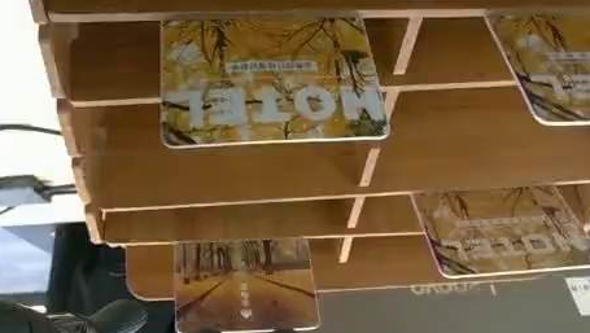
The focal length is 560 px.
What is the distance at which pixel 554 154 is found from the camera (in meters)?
0.221

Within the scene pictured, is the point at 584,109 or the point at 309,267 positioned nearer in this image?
the point at 584,109

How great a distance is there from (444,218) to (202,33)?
0.370 ft

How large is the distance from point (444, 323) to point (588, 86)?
0.941ft

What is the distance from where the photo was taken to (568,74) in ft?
0.495

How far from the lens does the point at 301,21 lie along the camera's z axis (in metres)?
0.153

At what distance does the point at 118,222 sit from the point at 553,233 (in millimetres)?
159

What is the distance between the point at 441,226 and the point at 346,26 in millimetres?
87

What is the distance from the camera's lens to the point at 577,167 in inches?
8.65

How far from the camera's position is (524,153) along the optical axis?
8.64 inches

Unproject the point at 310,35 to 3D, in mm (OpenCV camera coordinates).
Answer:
(3, -34, 151)

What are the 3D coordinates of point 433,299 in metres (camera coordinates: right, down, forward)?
(0.097, 0.096, 0.414)

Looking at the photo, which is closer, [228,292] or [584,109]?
[584,109]

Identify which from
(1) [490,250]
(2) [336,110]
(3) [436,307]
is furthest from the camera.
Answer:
(3) [436,307]

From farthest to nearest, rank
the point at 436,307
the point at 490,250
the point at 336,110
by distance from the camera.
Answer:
the point at 436,307 → the point at 490,250 → the point at 336,110

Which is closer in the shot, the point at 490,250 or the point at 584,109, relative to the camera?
the point at 584,109

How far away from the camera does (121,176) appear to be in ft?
0.673

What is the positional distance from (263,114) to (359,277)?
137mm

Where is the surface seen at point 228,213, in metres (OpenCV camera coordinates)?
(-0.028, 0.019, 0.229)

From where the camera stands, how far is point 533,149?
0.221 m

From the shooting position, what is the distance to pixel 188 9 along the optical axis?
0.147 meters

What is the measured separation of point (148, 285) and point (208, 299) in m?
0.044

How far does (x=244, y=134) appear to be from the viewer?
0.132 metres
